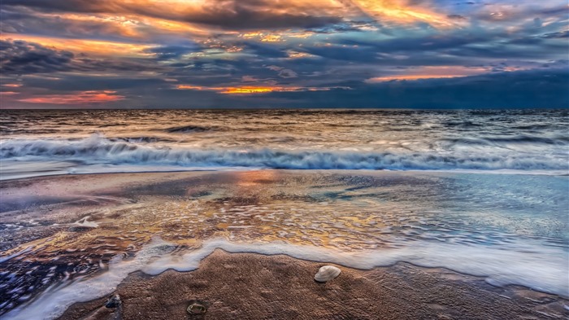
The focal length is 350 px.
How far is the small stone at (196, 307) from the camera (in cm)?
219.9
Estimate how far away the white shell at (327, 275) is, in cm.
262.9
